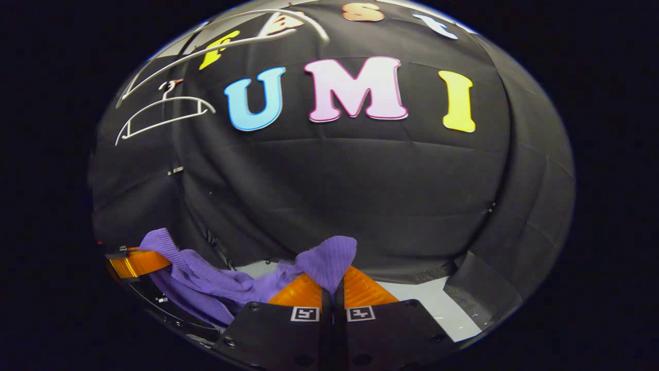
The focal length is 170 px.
Compute the norm of the vector from point (212, 92) to point (266, 206). Measure in inches. Roughly is fine. Return JSON. Answer: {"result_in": 28}
Compute the norm of the vector from point (452, 182) to point (369, 76). Measure in inches. Roughly is fine. Return JSON. Answer: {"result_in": 20}
Compute the norm of the vector from point (328, 195) to point (282, 192). Measure in inches. Roughly is fine. Return JSON. Answer: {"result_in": 8}
